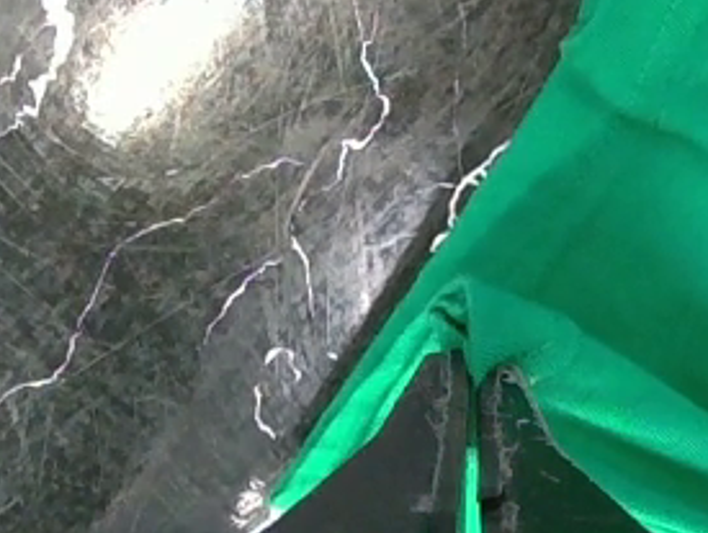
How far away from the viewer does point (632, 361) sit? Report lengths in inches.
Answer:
about 7 inches
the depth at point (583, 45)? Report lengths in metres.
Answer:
about 0.16 metres
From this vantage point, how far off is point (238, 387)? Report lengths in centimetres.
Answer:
about 21 centimetres
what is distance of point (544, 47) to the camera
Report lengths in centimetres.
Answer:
about 17 centimetres
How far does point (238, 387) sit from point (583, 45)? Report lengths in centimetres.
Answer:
about 10 centimetres
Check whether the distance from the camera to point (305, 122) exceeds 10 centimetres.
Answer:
yes
